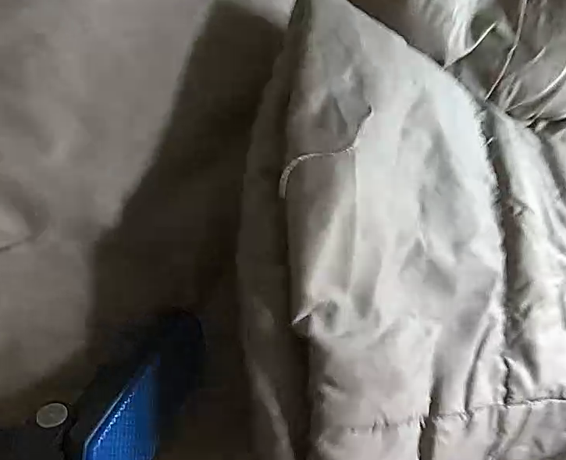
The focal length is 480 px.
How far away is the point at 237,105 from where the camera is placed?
0.407 ft

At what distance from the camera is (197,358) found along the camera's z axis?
4.37 inches

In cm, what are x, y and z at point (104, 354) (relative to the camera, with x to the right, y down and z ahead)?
(-4.3, 2.9, 10.7)

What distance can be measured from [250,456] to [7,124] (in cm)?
9.7

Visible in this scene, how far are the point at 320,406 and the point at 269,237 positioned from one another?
38 millimetres

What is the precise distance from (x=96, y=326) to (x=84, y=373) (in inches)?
0.47

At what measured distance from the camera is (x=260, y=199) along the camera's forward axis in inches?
4.35

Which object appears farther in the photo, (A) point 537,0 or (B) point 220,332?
(A) point 537,0

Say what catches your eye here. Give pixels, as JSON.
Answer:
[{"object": "puffer jacket", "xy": [382, 235]}]

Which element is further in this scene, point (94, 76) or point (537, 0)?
point (537, 0)

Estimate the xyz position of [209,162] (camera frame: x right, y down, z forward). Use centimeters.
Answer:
(-1.9, -1.6, 12.0)

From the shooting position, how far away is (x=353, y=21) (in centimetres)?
12.3

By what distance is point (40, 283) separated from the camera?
9.8 cm

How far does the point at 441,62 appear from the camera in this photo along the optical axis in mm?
175

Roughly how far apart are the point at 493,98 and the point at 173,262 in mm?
158

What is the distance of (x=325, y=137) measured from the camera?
4.27 inches

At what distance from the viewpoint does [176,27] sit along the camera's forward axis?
0.111 m

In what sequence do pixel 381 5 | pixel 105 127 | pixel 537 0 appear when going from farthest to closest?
pixel 537 0 → pixel 381 5 → pixel 105 127
